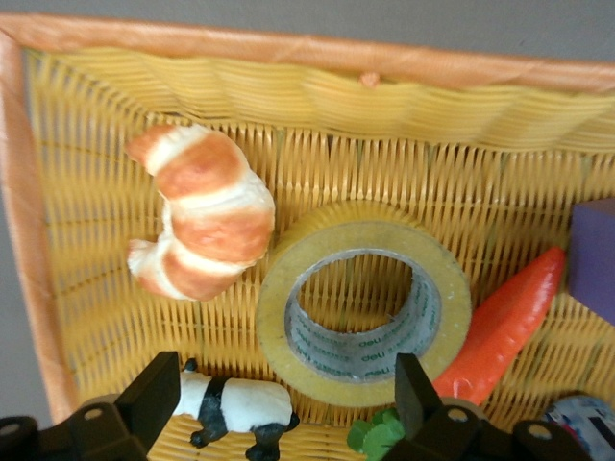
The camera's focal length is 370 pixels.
How far vertically does the croissant sit from the gripper's forward line, in the gripper's own frame in meters? A rough figure will do. Leave out the unit. Count down as positive.
-0.07
How far forward, along the gripper's axis, is the tape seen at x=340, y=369 from the tips of the jaws in meters? A rough figure will do. Leave out the unit.
0.05
Move the jaws to point at the basket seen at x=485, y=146: how far each way in meters? A rough figure will do. Leave out the unit. Count right and down as positive.
0.11, -0.11
How far left/right must the TCP travel to sit in line with the tape in meters? A rough figure will do. Leave out the unit. Positive means right.
0.03
how far forward along the tool axis is the basket relative to the finger tips
[meters] A rough figure will do. Leave out the unit.
0.06
quick check: the croissant left or right of the tool tip
left
